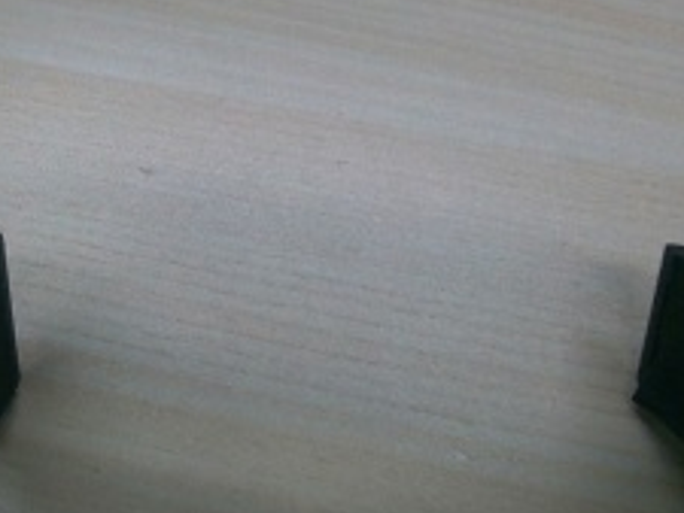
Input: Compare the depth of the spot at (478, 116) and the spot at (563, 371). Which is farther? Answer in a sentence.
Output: Measured from the camera, the farther of the spot at (478, 116) and the spot at (563, 371) is the spot at (478, 116).
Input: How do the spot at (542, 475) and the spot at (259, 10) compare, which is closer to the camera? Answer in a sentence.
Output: Comparing the spot at (542, 475) and the spot at (259, 10), the smaller distance from the camera belongs to the spot at (542, 475).
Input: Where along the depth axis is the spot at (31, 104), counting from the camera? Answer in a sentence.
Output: The depth of the spot at (31, 104) is 151 mm.
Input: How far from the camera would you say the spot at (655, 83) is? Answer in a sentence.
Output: The range from the camera to the spot at (655, 83) is 173 mm.
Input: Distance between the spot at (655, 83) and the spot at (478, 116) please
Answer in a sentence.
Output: The distance from the spot at (655, 83) to the spot at (478, 116) is 47 mm.
